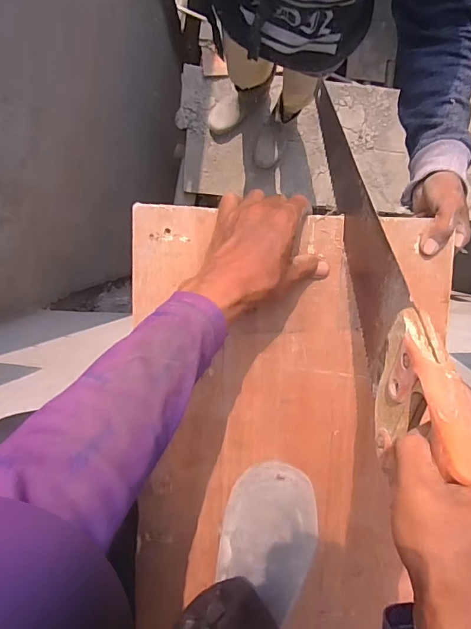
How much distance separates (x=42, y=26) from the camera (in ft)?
3.331

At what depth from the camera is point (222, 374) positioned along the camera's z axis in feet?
1.587

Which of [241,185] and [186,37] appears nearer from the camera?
[241,185]

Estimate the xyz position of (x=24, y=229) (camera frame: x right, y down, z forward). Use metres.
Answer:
(-0.507, -0.207, 1.116)

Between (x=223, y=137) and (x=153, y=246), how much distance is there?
1254 millimetres

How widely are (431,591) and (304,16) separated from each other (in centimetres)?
86.2

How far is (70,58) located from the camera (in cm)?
119.6

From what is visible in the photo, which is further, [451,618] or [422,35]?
[422,35]

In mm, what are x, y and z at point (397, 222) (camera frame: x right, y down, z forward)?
(174, -98, 461)

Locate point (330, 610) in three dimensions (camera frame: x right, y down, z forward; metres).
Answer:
(0.115, 0.353, 0.545)

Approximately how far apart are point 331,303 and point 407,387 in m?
0.164

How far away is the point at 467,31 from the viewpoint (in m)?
0.534

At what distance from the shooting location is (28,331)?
1164 millimetres

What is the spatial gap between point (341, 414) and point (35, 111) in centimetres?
100.5

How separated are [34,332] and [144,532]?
0.794 meters

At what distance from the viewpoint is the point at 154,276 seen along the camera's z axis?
461mm

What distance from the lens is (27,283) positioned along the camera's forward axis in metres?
1.189

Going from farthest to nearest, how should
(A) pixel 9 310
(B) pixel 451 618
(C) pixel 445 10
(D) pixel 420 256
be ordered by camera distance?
(A) pixel 9 310, (C) pixel 445 10, (D) pixel 420 256, (B) pixel 451 618

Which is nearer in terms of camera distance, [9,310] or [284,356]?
[284,356]

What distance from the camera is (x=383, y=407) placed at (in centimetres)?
36.7

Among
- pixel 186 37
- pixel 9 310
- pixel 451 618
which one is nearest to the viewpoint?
pixel 451 618

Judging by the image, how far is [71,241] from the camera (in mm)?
1407
